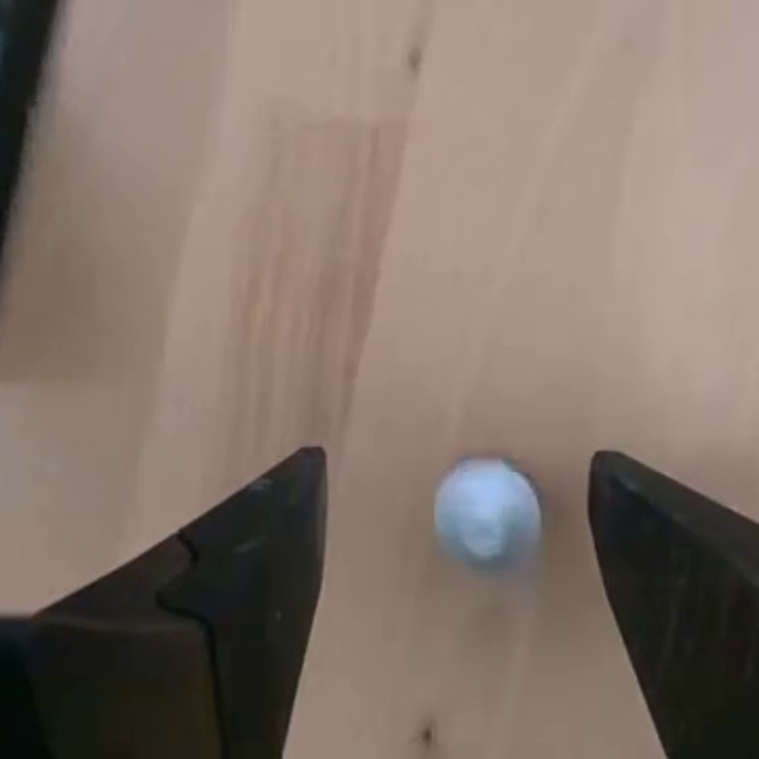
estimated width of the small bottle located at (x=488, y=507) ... 0.8 inches
